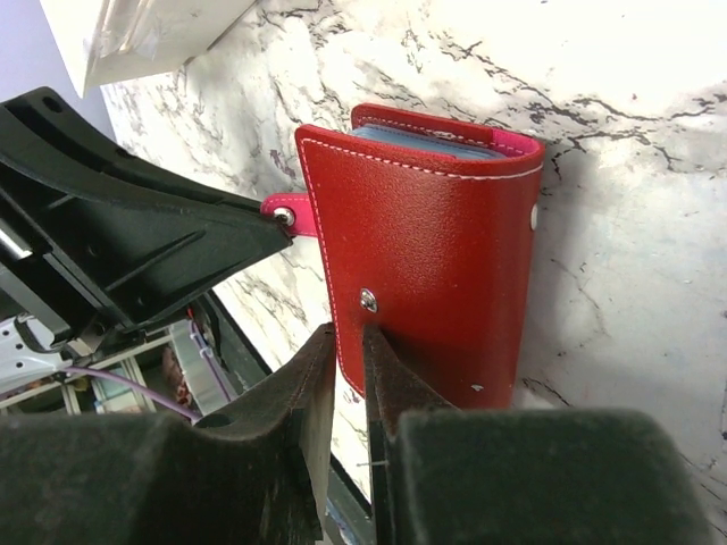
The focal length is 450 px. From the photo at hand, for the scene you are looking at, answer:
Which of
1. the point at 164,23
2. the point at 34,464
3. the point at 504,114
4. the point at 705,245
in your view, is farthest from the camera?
the point at 164,23

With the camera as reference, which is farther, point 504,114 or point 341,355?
point 341,355

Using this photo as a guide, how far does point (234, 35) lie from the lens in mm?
211

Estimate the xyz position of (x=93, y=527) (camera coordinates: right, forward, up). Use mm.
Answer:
(-18, 29, -16)

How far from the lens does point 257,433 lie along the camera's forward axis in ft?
0.198

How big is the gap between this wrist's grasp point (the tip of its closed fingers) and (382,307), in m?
0.019

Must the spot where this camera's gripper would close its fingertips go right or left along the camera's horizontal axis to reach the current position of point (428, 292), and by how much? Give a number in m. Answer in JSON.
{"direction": "right", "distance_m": 0.022}

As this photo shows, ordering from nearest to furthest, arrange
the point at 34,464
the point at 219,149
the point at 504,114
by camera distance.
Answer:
the point at 34,464
the point at 504,114
the point at 219,149

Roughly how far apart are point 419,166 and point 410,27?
50mm

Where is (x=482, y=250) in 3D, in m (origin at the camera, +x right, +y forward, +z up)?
(0.026, 0.101, 0.006)

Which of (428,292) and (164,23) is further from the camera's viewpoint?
(164,23)

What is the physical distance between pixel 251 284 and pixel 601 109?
0.283 m

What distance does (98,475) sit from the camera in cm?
3.1

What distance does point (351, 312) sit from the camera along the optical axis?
153 millimetres

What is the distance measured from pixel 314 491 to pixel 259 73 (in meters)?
0.183

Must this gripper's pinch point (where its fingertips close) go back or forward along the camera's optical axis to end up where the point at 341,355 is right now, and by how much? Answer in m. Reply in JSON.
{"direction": "forward", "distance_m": 0.025}

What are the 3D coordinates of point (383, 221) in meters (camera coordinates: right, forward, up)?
(0.004, 0.117, 0.014)

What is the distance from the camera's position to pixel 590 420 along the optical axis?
33mm

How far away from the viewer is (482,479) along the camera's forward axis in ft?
0.100

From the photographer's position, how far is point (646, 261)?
0.305 feet

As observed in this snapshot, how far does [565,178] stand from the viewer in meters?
0.101

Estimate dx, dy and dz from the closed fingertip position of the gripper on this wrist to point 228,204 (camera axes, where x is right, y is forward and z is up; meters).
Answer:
(-0.056, 0.048, 0.051)

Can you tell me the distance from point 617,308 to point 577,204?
0.084ft

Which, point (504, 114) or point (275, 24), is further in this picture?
point (275, 24)

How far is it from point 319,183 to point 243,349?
33.9cm

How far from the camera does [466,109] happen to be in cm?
11.7
